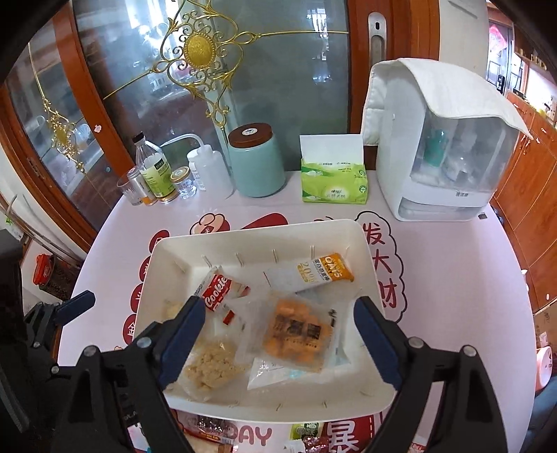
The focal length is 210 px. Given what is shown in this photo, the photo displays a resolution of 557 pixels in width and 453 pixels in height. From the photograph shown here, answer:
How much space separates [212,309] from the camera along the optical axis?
0.30 metres

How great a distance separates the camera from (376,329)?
8.4 cm

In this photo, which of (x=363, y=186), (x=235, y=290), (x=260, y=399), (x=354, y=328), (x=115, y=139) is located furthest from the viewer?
(x=115, y=139)

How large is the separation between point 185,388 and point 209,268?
0.21 meters

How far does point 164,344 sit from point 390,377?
93 millimetres

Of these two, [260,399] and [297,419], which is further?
[260,399]

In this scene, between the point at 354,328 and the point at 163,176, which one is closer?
the point at 354,328

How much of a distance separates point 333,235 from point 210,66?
1.324ft

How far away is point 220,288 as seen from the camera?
31.6 cm

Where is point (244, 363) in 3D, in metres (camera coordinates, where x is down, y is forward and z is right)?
(0.159, 0.239, -0.045)

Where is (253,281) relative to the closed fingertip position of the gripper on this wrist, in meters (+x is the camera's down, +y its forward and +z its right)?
(0.029, 0.204, -0.041)

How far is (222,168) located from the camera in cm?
41.5

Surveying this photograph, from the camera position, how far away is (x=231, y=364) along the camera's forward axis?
0.776ft

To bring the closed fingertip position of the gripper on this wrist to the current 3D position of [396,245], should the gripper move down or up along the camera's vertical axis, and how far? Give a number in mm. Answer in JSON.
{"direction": "up", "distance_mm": 27}

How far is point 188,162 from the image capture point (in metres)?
0.48

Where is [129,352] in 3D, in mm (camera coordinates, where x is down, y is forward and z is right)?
(45, 61, -60)

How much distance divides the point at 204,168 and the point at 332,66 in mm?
336

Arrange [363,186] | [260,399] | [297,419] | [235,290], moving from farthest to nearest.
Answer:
[363,186], [235,290], [260,399], [297,419]

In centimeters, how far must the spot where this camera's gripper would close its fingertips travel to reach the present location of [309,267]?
17.3

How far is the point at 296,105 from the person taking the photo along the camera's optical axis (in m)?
0.39

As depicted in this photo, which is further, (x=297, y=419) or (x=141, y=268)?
(x=141, y=268)

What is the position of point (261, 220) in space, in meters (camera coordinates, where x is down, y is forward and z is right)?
(-0.037, 0.411, -0.034)

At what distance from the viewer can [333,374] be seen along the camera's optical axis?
234 millimetres

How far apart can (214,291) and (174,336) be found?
250 mm

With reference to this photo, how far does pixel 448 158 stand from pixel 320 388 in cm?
39.8

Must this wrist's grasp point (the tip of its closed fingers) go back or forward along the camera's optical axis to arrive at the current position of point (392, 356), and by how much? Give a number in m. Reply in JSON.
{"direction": "back", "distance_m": 0.061}

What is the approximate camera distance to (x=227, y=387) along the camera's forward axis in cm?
23.3
